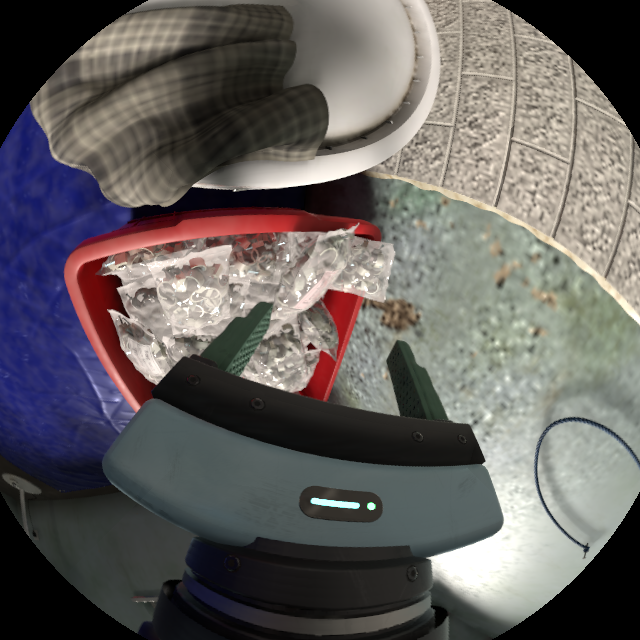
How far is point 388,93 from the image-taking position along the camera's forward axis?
10.0cm

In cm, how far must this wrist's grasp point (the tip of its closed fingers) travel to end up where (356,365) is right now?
37.2

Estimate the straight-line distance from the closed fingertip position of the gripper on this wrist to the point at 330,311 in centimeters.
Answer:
30.4

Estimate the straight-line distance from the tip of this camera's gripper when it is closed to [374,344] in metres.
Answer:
0.304

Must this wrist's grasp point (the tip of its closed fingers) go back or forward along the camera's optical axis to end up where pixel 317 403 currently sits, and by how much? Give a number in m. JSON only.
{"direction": "back", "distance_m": 0.089}

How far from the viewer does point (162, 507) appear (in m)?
0.023

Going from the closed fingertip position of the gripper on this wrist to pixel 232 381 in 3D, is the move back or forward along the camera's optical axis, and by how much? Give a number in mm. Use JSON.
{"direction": "back", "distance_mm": 92}

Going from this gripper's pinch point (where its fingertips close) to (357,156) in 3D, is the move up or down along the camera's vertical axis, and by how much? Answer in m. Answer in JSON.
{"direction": "up", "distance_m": 0.120}

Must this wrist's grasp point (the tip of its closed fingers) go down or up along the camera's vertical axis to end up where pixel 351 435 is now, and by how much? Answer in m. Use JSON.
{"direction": "down", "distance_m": 0.022}

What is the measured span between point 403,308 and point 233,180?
1.072 feet

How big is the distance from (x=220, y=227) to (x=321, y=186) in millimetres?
342

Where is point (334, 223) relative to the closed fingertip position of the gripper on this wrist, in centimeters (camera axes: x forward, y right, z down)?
(10.9, 1.0, -13.3)

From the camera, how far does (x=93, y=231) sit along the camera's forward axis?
23.5 centimetres

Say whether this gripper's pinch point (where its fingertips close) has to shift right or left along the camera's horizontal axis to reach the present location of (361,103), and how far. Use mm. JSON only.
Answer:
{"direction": "right", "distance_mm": 21}

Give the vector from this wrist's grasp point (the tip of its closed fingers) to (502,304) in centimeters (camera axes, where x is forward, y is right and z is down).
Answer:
(5.9, 22.4, -3.0)

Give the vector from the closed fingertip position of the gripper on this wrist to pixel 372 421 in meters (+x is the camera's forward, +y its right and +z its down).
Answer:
(-0.091, 0.007, 0.021)

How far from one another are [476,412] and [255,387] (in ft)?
1.184

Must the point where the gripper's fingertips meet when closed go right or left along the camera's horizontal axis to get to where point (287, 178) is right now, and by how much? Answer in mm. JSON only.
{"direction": "left", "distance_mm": 27}

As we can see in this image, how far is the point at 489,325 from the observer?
0.232m

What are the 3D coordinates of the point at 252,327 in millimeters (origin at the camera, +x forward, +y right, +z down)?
(114, -36, 4)
